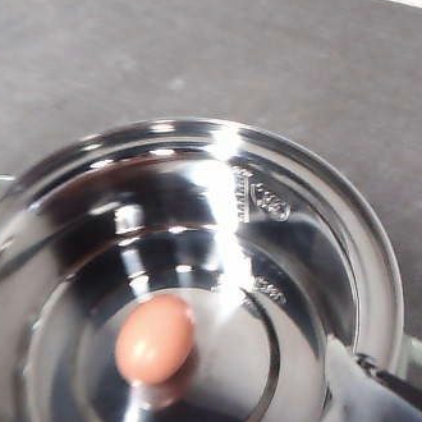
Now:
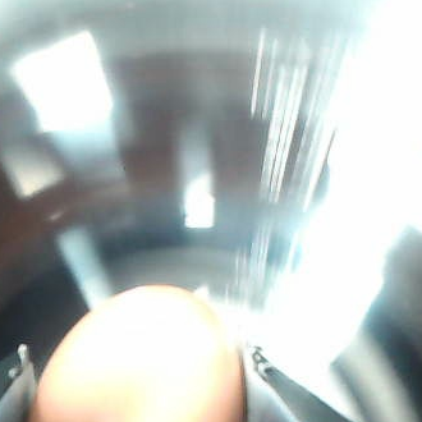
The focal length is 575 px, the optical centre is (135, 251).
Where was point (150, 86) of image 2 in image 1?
[160, 169]
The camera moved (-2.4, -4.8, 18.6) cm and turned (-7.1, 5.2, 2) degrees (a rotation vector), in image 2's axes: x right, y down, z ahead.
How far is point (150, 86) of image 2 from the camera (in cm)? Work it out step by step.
Same point in image 1: (160, 169)
Lens distortion: small
Corrected for the turn = (160, 169) rotated by (7.1, -5.2, -2) degrees = (103, 95)
Parallax in x = 103 − 150 = -47 px
Pixels from centre = 103 − 135 = -32 px
Depth = (focal length × move right − pixels from centre × move ahead) ÷ parallax = (575 × (-2.4) − (-32) × 18.6) ÷ (-47) = (-1380 − (-595.2)) ÷ (-47) = -784.8 ÷ (-47) = 16.7 cm
